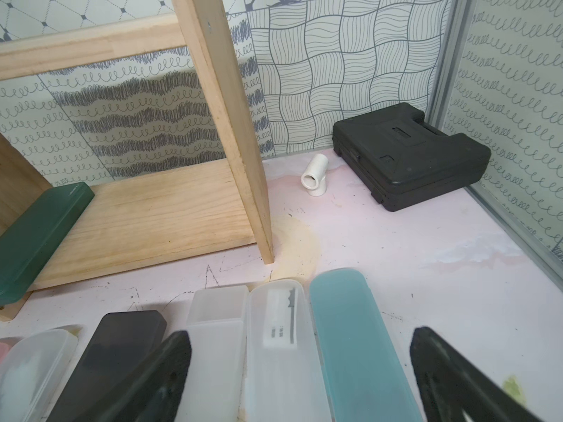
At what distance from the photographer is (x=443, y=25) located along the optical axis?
0.45 meters

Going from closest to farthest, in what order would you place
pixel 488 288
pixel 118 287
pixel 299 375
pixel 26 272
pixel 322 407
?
pixel 322 407
pixel 299 375
pixel 488 288
pixel 26 272
pixel 118 287

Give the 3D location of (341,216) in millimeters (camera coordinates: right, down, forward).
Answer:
(105, 8, 403)

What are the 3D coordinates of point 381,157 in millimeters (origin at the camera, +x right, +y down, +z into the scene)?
(171, -86, 390)

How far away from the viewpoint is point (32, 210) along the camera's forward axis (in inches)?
15.53

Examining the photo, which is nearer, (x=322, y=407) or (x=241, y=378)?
(x=322, y=407)

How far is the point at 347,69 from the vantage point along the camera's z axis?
0.49 m

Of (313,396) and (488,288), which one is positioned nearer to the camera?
(313,396)

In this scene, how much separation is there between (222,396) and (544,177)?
1.683 feet

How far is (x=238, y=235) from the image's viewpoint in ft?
1.06

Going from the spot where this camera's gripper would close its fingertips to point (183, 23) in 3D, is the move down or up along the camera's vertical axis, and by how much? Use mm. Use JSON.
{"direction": "up", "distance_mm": 172}

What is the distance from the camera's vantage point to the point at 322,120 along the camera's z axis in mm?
554

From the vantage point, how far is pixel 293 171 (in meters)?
0.52

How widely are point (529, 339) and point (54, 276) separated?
1.860 feet

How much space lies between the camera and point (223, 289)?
31.9cm

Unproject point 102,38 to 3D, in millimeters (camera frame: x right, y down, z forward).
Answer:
(-122, -111, 170)

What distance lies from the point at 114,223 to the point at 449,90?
69.0 cm

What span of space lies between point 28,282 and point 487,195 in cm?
70.5

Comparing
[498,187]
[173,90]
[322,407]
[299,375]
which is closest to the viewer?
[322,407]

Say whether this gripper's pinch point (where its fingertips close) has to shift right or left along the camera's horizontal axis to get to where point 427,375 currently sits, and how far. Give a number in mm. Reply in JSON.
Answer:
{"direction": "right", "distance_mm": 41}

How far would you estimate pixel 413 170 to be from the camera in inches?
13.87

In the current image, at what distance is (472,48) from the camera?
1.387 feet

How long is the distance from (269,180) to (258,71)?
8.21 inches

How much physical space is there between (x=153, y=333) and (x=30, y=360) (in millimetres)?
166

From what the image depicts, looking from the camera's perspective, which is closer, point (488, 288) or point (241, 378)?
point (241, 378)

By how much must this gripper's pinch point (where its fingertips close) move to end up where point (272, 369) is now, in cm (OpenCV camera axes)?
(-1.6, 10.4, 15.3)

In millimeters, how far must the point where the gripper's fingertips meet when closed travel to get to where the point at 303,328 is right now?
192
